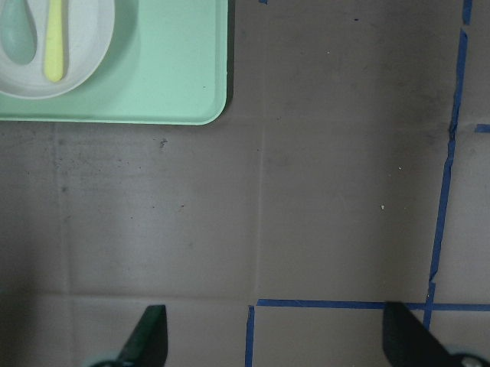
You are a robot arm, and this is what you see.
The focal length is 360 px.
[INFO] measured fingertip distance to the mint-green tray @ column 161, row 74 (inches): 13.2
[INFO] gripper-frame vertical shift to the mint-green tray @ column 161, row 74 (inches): 6.3 up
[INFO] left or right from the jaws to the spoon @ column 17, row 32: left
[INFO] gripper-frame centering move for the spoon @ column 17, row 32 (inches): 10.9 left, then 8.1 up
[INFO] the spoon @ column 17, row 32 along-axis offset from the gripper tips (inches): 10.4
